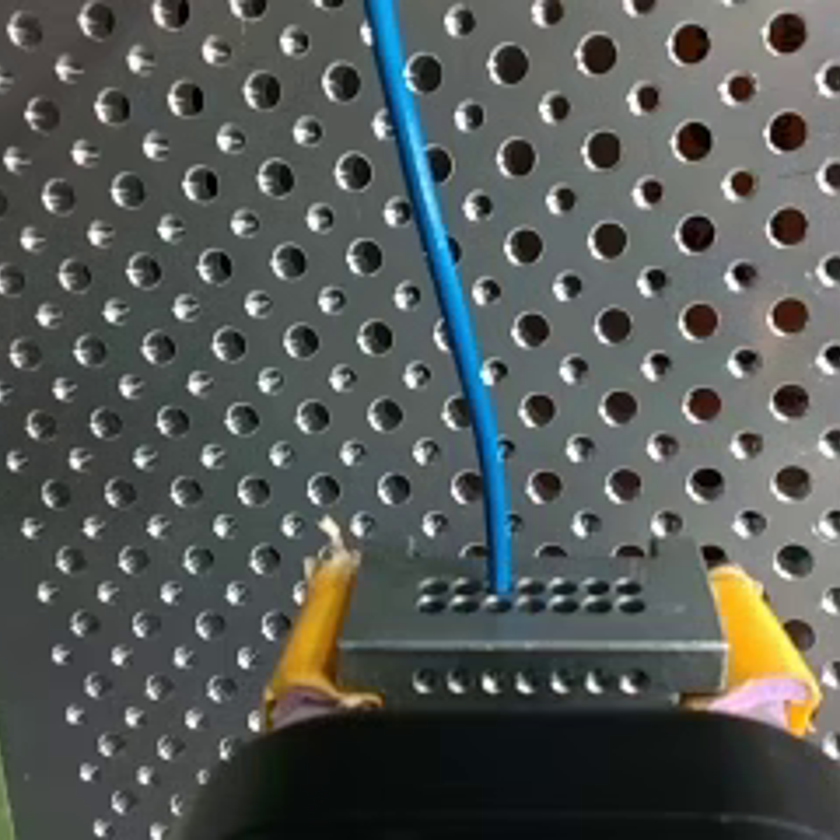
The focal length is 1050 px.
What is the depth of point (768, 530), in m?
0.257
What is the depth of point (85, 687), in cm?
31.6
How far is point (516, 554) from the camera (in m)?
0.266
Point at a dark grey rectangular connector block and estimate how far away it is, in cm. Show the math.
Position in the image: (600, 638)
Edge pixels: (344, 628), (718, 624)
Span in pixels = √((718 − 344)² + (628 − 624)²) = 374 px
Physical span ≈ 3.8 cm
Distance = focal length × physical span / span in pixels = 1050 × 3.8 / 374 = 10.7 cm
